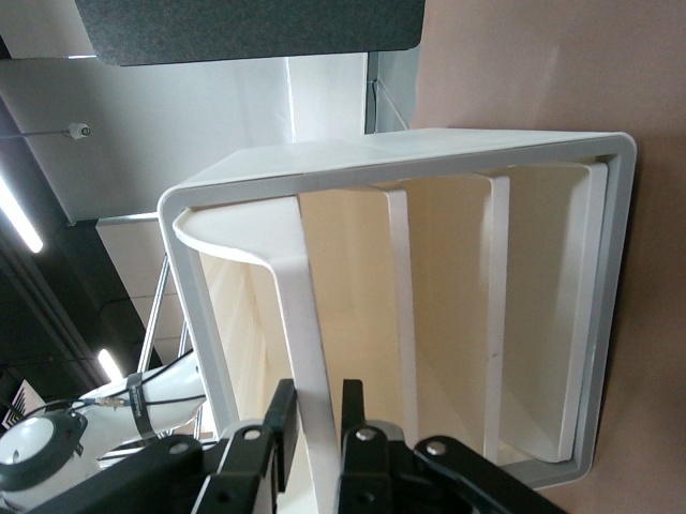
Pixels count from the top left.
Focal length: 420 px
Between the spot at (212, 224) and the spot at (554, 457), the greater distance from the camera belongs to the spot at (554, 457).
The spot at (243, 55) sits 2512 millimetres from the camera.
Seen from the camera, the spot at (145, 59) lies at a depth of 2403 millimetres.
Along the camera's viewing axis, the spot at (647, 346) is 275 millimetres out.
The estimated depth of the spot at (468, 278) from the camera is 319 millimetres.
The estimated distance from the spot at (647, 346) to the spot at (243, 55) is 2722 millimetres.
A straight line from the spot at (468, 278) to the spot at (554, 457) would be 176 millimetres long.
